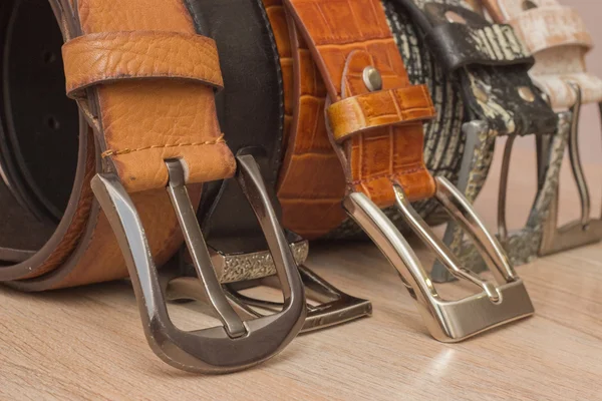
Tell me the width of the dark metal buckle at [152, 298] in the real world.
4.4 centimeters

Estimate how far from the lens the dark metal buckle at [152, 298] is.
34.7 centimeters

